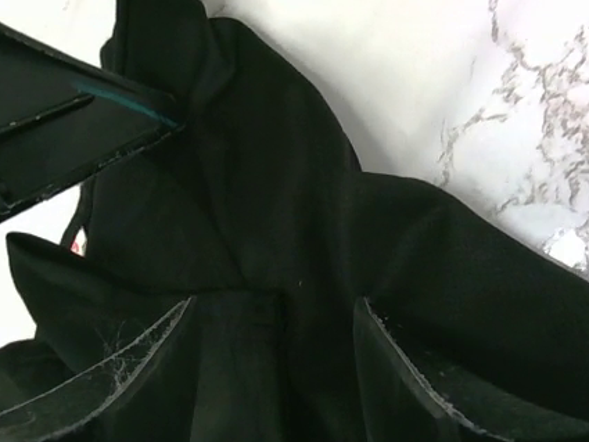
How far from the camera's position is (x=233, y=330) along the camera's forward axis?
0.576ft

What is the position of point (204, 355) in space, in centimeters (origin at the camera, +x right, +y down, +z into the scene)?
(-3.0, 4.5, 18.0)

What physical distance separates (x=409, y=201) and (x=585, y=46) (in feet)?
0.175

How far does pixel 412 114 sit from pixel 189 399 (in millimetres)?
96

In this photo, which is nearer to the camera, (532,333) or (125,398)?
(125,398)

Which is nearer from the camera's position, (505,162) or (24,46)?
(505,162)

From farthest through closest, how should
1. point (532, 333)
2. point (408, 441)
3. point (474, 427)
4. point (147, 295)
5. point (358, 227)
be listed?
point (147, 295)
point (358, 227)
point (532, 333)
point (408, 441)
point (474, 427)

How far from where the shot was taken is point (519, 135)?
133 mm

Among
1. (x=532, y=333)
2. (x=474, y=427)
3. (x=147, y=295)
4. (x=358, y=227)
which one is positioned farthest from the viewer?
(x=147, y=295)

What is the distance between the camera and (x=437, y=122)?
14.8 cm

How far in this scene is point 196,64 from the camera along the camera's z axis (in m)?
0.203

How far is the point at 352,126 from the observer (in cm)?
16.6

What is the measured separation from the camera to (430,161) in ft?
0.486

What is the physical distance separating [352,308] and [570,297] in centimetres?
5.7

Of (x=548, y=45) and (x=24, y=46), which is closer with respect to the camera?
(x=548, y=45)

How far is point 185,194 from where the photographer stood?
20.6 centimetres

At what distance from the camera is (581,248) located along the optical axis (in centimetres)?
12.1

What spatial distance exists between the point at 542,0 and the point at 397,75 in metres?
0.041

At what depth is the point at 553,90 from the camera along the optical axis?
0.129 m

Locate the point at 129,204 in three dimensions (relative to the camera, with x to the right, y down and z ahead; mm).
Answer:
(-69, -7, 224)

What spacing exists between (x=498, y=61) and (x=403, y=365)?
0.084 meters

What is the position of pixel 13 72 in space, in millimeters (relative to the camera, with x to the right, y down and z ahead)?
(-90, -47, 172)

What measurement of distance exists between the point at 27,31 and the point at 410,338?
0.325 metres
